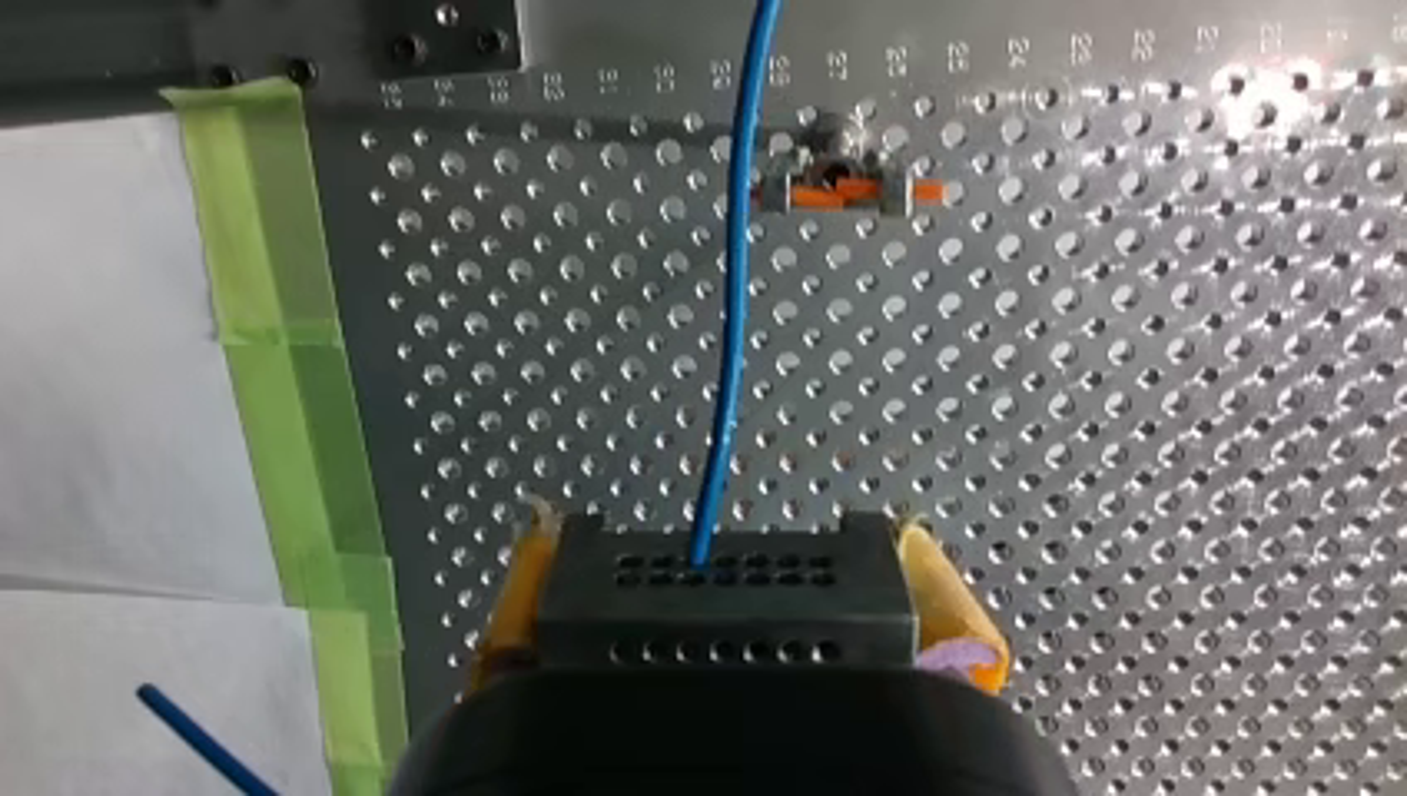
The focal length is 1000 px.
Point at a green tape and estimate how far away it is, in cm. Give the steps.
Location: (283, 333)
Opposite edges: (249, 447), (360, 422)
Span in pixels = √((360 - 249)² + (447 - 422)²) = 114 px
Real span ≈ 4.9 cm
Distance = focal length · real span / span in pixels = 1000 · 4.9 / 114 = 43.0 cm
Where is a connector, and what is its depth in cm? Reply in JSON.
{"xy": [725, 595], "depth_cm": 10.7}
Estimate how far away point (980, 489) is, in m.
0.39
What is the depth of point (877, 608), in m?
0.10
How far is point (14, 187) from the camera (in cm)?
39.0
